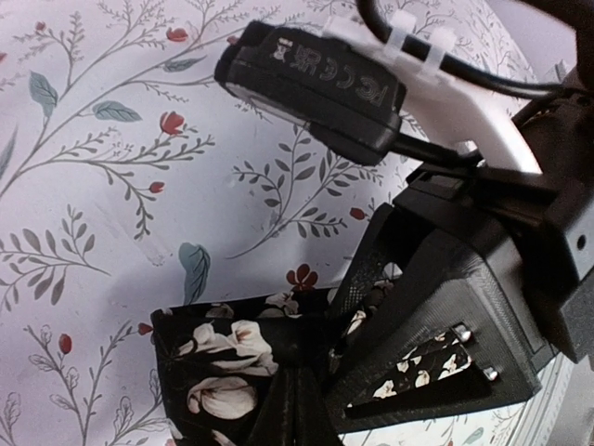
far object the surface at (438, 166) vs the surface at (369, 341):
the surface at (438, 166)
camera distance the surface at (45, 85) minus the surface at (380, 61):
1 in
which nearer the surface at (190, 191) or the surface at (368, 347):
the surface at (368, 347)
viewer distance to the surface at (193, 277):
5 in
